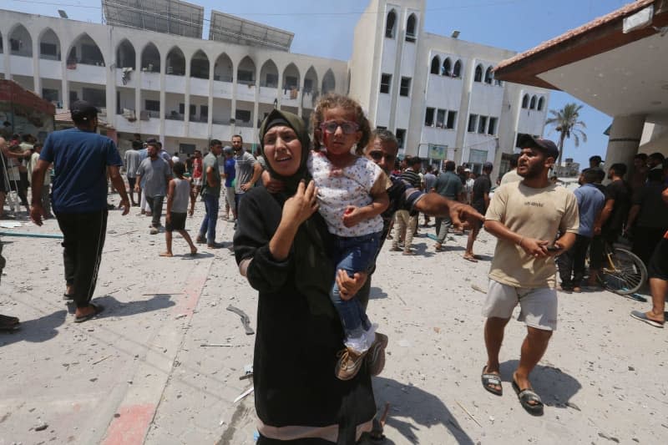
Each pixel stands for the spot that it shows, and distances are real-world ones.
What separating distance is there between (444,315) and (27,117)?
21035 mm

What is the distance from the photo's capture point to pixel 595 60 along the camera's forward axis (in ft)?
18.5

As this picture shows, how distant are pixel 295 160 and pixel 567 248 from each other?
2270 mm

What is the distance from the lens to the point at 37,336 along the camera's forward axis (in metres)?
3.19

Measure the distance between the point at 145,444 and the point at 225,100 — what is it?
32.4 metres

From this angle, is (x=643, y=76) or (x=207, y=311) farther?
(x=643, y=76)

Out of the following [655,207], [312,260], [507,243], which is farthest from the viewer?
[655,207]

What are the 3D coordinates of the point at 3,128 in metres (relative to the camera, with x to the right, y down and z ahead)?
(-7.00, -1.98, 7.23)

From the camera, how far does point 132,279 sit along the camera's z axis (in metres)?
4.82

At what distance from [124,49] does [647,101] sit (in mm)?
35717

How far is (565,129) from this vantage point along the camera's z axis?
42094 millimetres

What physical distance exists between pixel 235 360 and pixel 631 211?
652 cm

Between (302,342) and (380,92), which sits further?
(380,92)

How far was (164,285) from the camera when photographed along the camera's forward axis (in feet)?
15.3

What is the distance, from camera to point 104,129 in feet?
82.7

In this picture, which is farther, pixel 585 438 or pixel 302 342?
pixel 585 438

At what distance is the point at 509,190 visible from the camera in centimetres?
276

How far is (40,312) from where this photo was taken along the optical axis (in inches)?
144

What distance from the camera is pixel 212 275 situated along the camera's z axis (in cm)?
514

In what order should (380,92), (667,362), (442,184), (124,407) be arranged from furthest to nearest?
1. (380,92)
2. (442,184)
3. (667,362)
4. (124,407)

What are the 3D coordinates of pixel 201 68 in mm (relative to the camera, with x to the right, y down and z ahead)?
(-12338, -14323, 31766)

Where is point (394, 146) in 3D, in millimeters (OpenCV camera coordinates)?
(400, -502, 2252)

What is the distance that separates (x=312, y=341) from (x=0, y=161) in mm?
8553
